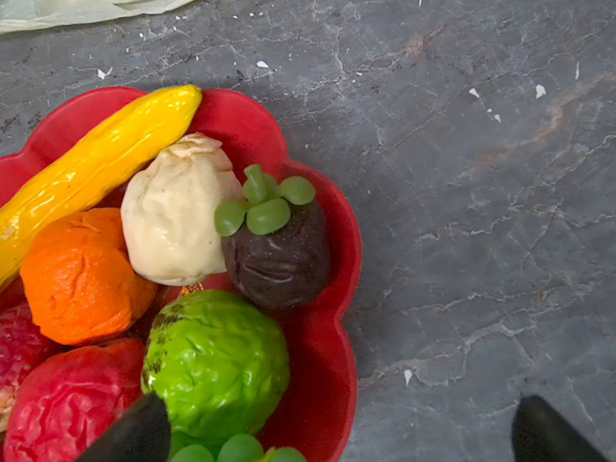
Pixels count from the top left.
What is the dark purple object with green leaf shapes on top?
A fake mangosteen
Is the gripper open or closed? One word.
Open
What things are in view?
Fake fruits, red scalloped dish, grey marbled surface, pale plastic, dark gripper tips
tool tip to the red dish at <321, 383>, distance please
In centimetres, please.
Estimated at 12.7 cm.
